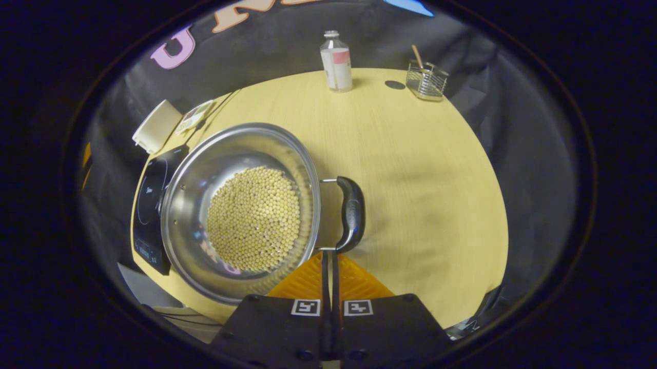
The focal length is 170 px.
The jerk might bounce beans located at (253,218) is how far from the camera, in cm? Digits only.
22.9
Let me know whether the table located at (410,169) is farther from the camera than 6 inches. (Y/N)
Y
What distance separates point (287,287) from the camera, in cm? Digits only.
8.5
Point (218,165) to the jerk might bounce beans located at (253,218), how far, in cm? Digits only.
12.7
